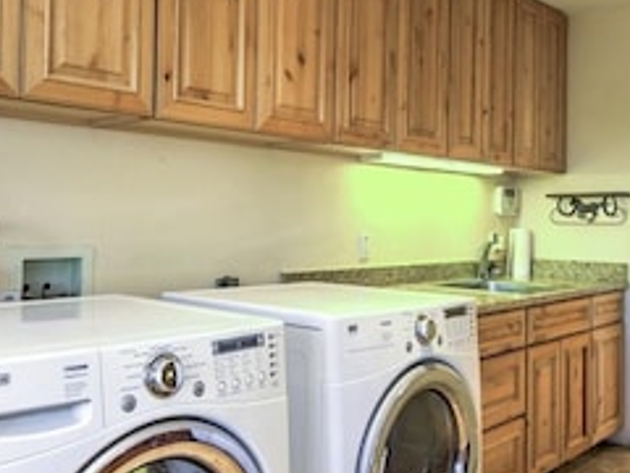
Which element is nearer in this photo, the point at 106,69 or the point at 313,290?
the point at 106,69

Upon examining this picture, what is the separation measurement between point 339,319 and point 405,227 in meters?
1.94

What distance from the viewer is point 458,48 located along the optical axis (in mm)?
3308

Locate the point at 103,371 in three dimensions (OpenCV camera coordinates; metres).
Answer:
(-0.34, 0.22, 1.15)

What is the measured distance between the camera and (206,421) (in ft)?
4.19

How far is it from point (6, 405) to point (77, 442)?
13cm

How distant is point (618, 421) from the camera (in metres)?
3.95

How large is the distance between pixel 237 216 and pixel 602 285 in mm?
2199

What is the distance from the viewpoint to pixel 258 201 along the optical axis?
9.07 ft

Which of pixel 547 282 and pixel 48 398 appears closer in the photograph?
pixel 48 398

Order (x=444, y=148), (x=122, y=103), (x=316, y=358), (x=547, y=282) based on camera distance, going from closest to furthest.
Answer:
(x=316, y=358) < (x=122, y=103) < (x=444, y=148) < (x=547, y=282)

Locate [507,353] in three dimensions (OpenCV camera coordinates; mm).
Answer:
(761, 479, 2951)

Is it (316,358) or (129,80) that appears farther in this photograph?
(129,80)

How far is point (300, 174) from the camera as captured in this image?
2.95 meters

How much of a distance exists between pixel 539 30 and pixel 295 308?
9.06 feet

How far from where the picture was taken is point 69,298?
204cm

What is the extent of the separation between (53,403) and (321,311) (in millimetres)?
815

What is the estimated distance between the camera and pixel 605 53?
13.7 feet

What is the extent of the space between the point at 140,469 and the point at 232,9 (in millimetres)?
1495

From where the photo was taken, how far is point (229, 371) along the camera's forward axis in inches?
52.7

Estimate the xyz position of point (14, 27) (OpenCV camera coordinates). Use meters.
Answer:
(-0.71, -0.48, 1.75)

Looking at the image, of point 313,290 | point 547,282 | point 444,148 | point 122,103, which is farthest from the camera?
point 547,282

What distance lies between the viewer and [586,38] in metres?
4.23
